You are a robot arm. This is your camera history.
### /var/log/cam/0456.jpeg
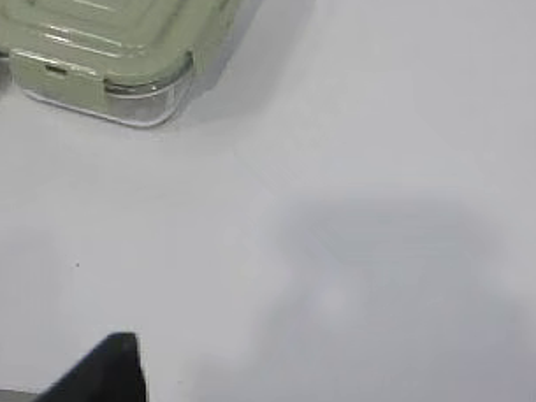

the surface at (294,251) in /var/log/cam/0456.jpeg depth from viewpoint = 15.4 inches
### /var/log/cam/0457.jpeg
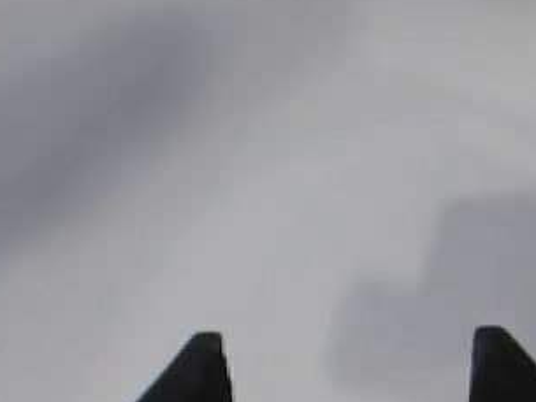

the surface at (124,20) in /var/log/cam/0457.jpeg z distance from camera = 11.2 inches
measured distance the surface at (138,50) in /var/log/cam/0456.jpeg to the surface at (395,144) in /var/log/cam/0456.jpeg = 5.2 inches
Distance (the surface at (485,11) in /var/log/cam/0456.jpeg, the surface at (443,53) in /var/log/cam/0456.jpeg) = 1.7 inches
